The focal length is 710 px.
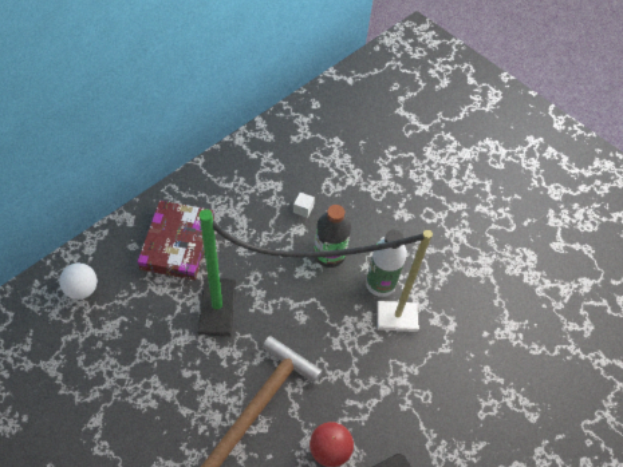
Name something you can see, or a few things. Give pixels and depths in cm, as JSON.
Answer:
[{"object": "box", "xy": [173, 241], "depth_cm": 133.4}, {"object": "hammer", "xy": [256, 406], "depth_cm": 117.8}, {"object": "ball", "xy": [78, 281], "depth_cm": 124.3}]

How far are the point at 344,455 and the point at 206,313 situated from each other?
0.354 metres

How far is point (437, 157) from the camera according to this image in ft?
4.980

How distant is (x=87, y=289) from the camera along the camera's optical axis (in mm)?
1255

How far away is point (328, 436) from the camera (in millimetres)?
1119

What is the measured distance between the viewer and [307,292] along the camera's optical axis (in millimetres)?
1328

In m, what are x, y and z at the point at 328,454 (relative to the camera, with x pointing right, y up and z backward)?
(0.027, -0.347, -1.111)

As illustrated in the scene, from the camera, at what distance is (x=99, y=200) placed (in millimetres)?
1590

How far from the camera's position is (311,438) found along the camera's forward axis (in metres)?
1.136

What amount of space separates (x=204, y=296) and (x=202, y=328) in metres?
0.065

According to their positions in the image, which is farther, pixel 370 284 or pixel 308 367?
pixel 370 284

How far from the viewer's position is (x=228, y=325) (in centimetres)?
126.5

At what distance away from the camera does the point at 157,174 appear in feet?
5.537

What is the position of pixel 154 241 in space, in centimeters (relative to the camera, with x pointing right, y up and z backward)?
(-29.8, -1.5, -133.1)

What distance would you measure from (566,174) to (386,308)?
506 mm

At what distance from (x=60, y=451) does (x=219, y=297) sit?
0.369 m
